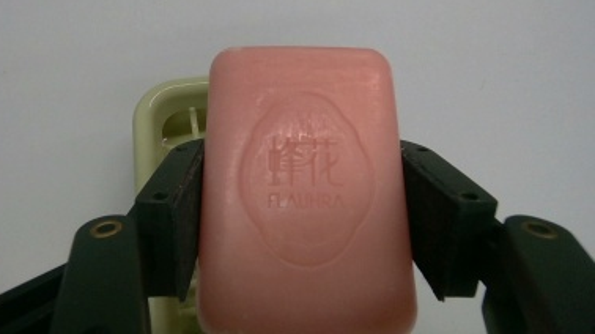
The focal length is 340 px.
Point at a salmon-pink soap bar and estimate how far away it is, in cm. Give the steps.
Pixel: (306, 256)
Edges: (203, 190), (403, 190)
Size in the image = 403 − 203 = 200 px
True size ≈ 4.9 cm
Depth = focal length × true size / size in the image = 340 × 4.9 / 200 = 8.3 cm
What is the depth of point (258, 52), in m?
0.09
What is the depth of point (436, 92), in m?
0.20
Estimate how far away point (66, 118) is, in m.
0.17
